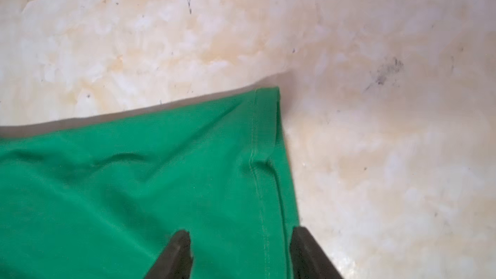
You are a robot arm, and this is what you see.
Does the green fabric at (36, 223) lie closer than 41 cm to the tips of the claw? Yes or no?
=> yes
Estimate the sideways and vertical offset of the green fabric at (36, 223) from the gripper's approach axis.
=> left by 19.3 cm and down by 10.3 cm
